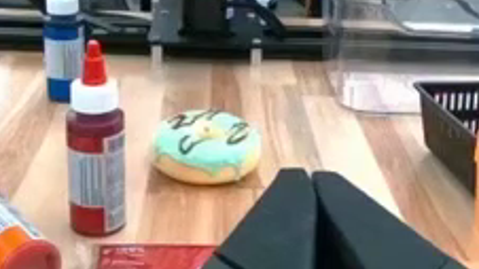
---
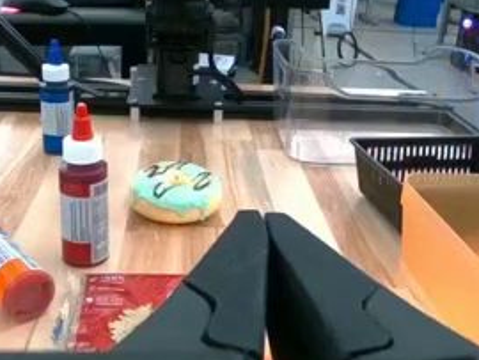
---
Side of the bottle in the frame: left.
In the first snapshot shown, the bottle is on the left.
